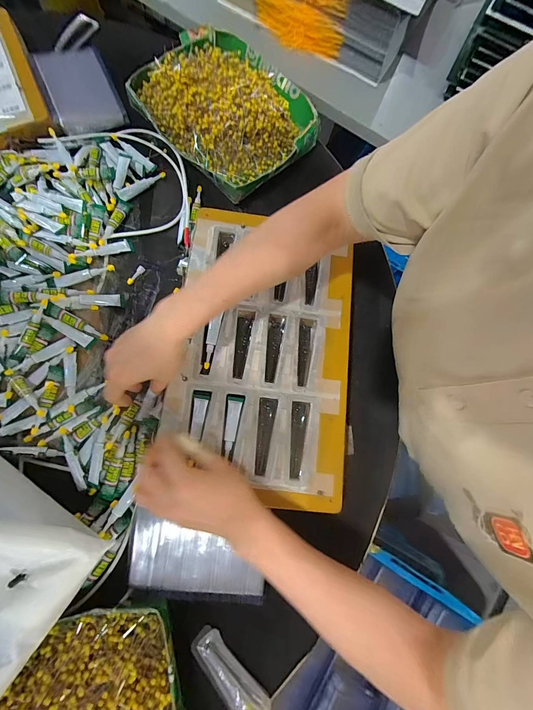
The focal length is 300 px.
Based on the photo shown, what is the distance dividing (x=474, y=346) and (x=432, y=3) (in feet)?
2.85

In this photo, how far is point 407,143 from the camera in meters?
0.23

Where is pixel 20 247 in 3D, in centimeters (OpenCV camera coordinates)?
(-34.2, -14.9, 42.2)

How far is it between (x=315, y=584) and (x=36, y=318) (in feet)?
1.46

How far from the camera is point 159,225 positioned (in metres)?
0.45

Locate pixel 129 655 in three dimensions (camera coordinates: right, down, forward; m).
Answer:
(-0.148, 0.324, 0.327)

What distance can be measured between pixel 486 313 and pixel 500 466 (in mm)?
102

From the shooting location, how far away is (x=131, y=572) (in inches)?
13.68

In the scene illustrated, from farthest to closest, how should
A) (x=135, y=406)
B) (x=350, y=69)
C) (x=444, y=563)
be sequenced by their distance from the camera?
(x=444, y=563) → (x=350, y=69) → (x=135, y=406)

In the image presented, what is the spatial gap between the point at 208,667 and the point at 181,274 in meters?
0.47

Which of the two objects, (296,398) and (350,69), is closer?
(296,398)

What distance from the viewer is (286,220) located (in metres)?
0.31

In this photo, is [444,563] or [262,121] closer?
[262,121]

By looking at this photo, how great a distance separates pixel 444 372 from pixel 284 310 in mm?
216

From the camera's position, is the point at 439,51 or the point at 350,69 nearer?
the point at 350,69

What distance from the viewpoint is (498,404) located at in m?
0.20

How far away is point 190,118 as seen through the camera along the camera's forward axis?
0.48 metres

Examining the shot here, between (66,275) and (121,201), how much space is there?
0.463 ft

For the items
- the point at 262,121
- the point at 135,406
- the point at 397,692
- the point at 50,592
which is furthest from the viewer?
the point at 262,121

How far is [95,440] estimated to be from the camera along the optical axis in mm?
380

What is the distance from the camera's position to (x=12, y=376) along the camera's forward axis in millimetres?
376

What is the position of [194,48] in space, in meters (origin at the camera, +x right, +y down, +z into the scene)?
(-0.120, -0.507, 0.502)

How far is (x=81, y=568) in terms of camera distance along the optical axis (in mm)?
302
